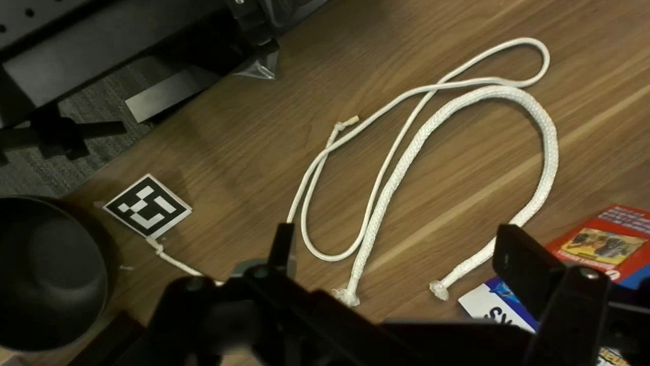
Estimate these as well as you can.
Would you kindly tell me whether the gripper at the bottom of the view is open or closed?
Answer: Open
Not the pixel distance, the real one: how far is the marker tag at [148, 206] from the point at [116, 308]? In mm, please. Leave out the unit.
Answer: 147
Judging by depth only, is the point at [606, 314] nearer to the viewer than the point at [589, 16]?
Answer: Yes.
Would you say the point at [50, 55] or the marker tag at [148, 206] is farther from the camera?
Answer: marker tag at [148, 206]
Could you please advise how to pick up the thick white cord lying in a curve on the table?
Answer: Pinch it across its width
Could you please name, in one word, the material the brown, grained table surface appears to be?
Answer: Wood
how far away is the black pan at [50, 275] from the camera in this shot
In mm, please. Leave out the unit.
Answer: 456
